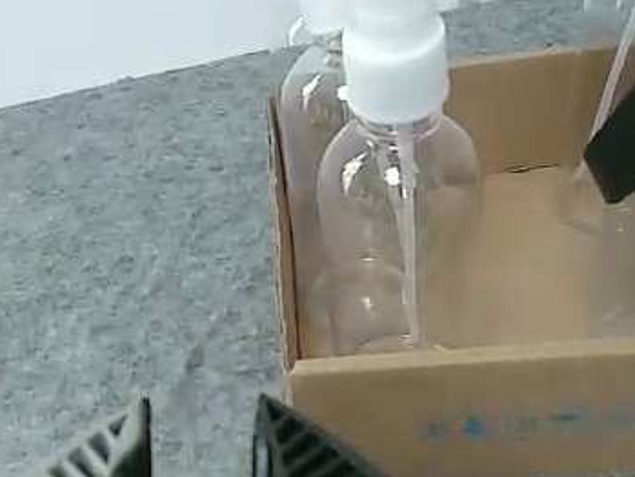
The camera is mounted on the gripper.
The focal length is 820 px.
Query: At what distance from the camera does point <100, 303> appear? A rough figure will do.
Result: Its depth is about 29 cm.
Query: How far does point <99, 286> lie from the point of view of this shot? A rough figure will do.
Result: Its depth is about 30 cm.
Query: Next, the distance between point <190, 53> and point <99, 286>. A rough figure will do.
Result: It comes to 18 cm.
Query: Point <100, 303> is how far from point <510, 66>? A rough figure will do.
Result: roughly 18 cm
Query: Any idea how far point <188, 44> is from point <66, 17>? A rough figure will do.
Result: It comes to 6 cm.
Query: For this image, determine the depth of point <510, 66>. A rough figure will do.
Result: I'd say 33 cm.
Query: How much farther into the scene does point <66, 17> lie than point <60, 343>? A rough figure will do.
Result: 12 cm more distance.
